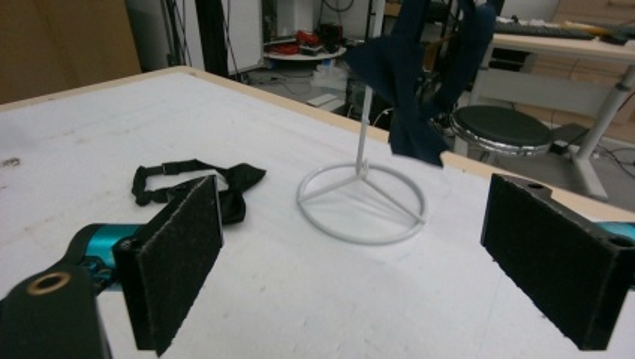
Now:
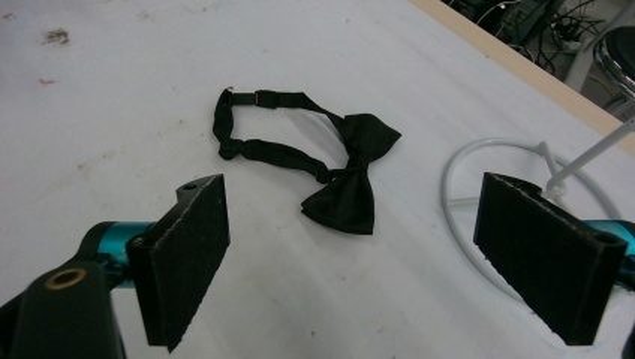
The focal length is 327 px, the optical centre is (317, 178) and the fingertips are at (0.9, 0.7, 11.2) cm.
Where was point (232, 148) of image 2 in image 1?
[145, 196]
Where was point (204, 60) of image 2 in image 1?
[126, 157]
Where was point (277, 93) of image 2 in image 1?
[178, 162]
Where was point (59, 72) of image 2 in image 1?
[11, 181]
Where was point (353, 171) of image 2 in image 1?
[229, 191]
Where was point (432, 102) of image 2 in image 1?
[291, 153]
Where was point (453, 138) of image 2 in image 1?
[306, 169]
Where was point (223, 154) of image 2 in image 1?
[139, 201]
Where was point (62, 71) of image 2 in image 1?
[14, 180]
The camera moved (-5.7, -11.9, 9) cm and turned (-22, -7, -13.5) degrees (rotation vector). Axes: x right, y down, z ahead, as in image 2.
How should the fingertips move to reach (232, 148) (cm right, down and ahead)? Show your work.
Same point in image 1: (145, 196)
Lens distortion: small
Corrected for the turn = (145, 196) rotated by (22, 7, 13.5) degrees = (198, 32)
Parallax in y = 32 - 148 = -116 px
Pixels from centre = 32 - 178 = -146 px
Depth = (focal length * move down - pixels from centre * move ahead) / parallax = (327 * (-11.9) - (-146) * 9) / (-116) = (-3891.3 - (-1314)) / (-116) = -2577.3 / (-116) = 22.2 cm
Right of the camera = (x - centre x) * depth / focal length = (232 - 317) * 22.2 / 327 = -5.8 cm
Down from the camera = (y - centre y) * depth / focal length = (148 - 178) * 22.2 / 327 = -2.0 cm
From the fingertips = (right, down, depth) - fingertips = (-5.8, -2.0, 22.2) - (0.9, 0.7, 11.2) = (-6.7, -2.7, 11.0) cm
Between the fingers? no
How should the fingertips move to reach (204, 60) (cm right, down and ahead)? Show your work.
Same point in image 1: (126, 157)
Lens distortion: small
Corrected for the turn = (126, 157) rotated by (22, 7, 13.5) degrees = (182, -17)
Parallax in y = -17 - 60 = -77 px
Pixels from centre = -17 - 178 = -195 px
Depth = (focal length * move down - pixels from centre * move ahead) / parallax = (327 * (-11.9) - (-195) * 9) / (-77) = (-3891.3 - (-1755)) / (-77) = -2136.3 / (-77) = 27.7 cm
Right of the camera = (x - centre x) * depth / focal length = (204 - 317) * 27.7 / 327 = -9.6 cm
Down from the camera = (y - centre y) * depth / focal length = (60 - 178) * 27.7 / 327 = -10.0 cm
From the fingertips = (right, down, depth) - fingertips = (-9.6, -10.0, 27.7) - (0.9, 0.7, 11.2) = (-10.5, -10.7, 16.5) cm
Between the fingers? no
